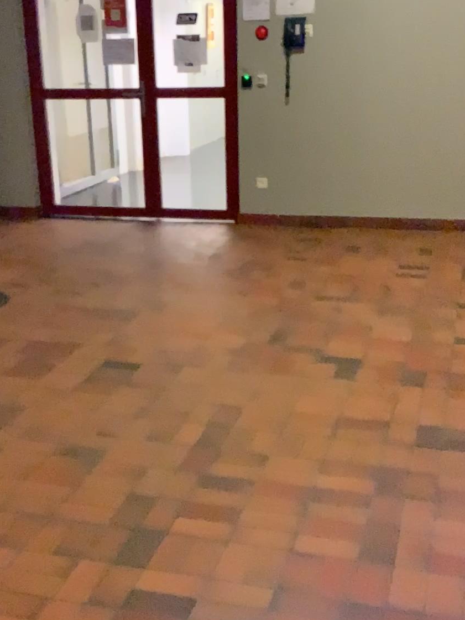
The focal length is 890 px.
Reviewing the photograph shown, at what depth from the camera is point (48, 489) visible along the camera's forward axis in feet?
10.2

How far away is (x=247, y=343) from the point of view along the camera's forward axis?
14.9ft

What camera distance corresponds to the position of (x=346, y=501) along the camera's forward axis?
302 centimetres

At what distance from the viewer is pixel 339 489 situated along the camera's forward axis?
311 centimetres

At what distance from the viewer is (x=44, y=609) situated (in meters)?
2.44

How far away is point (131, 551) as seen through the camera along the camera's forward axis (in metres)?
2.73

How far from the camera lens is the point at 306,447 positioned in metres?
3.43

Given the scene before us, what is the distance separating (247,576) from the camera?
2.60 meters

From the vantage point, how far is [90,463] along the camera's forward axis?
130 inches
